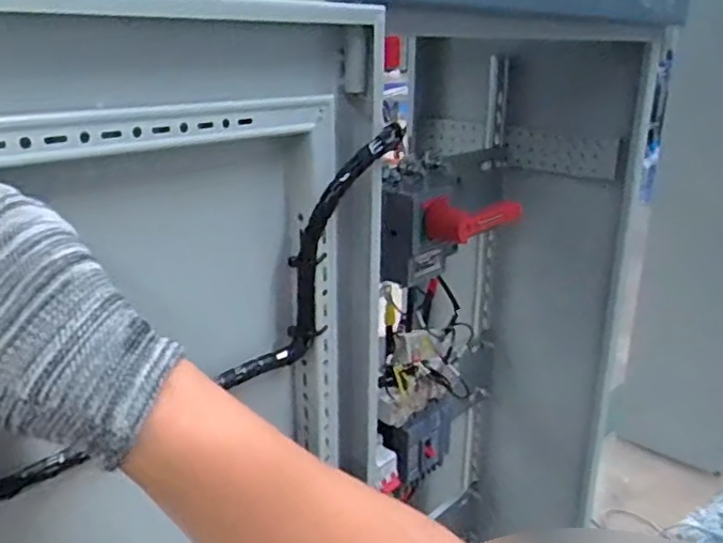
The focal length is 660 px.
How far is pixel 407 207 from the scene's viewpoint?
2.324 feet

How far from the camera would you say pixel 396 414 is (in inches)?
32.24

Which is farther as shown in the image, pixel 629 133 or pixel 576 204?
pixel 576 204

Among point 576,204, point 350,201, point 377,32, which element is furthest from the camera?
point 576,204

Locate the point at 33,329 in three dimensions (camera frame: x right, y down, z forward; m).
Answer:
(-0.104, 0.018, 0.209)

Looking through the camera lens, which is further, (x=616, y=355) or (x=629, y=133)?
(x=616, y=355)

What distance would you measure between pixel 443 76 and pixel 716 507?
79.49 inches

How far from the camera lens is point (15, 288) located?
210 mm

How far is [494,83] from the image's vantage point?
91.6 cm

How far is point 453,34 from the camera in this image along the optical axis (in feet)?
3.101

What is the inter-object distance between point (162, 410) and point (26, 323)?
0.052 meters

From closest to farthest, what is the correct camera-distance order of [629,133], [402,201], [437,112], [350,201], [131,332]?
[131,332], [350,201], [402,201], [629,133], [437,112]

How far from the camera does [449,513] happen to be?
1171 mm

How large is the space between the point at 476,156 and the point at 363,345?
0.547 meters

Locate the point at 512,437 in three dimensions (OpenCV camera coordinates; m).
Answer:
(0.259, 0.286, 1.132)

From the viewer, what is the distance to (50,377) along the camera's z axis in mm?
208

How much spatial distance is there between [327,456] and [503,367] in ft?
2.212

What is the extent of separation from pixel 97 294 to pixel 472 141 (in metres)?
0.827

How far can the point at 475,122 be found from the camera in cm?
96.4

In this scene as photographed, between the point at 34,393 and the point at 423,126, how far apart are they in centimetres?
93.2

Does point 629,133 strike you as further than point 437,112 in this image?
No

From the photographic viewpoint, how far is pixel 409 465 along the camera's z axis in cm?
87.4

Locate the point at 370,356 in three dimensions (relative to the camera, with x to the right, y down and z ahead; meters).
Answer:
(0.006, 0.061, 0.470)
